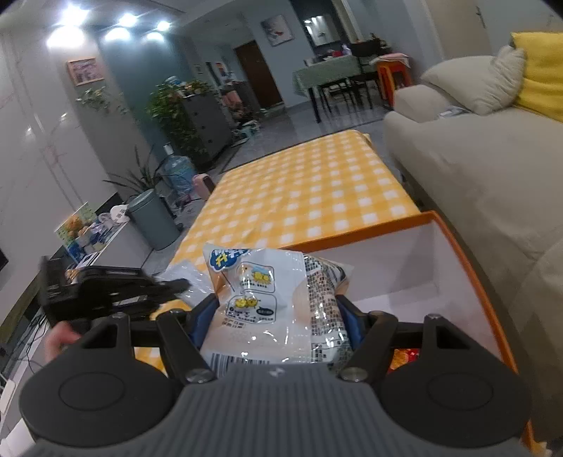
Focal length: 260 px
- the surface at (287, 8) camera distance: 11.8 feet
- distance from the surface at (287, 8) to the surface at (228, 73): 6.2 feet
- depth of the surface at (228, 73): 15.7 feet
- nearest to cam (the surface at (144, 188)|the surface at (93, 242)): The surface at (93, 242)
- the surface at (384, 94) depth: 8.0 feet
